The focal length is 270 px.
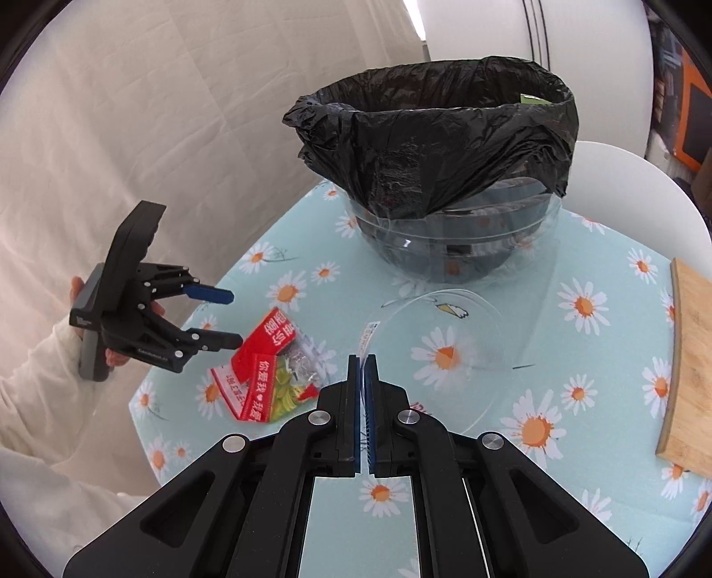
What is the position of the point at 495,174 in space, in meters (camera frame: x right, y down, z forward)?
(0.077, -0.067, 0.125)

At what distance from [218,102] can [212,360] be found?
521 mm

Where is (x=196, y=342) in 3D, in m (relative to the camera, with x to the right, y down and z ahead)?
(-0.137, 0.040, 0.207)

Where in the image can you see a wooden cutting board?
(687, 369)

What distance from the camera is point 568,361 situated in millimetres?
185

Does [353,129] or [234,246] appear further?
[234,246]

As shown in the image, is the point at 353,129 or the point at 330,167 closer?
the point at 353,129

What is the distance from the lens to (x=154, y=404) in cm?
29.4

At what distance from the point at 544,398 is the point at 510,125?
8.04 inches

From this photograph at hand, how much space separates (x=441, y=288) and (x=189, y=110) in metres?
0.57

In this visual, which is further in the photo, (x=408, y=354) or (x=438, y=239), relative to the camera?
(x=408, y=354)

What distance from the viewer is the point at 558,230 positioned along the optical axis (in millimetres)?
264

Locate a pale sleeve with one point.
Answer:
(39, 391)

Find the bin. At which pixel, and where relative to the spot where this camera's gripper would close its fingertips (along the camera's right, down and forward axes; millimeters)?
(449, 155), offset (48, -109, -6)

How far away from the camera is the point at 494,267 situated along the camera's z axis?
0.759 ft

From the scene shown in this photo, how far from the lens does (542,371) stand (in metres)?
0.19

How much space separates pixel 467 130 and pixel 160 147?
55.5 cm

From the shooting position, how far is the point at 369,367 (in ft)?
0.37

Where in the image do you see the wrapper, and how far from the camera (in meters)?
(262, 369), 0.265 meters

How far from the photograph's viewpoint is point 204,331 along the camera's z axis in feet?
0.72

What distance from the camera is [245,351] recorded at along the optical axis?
28.9 cm

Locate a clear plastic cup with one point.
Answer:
(449, 347)
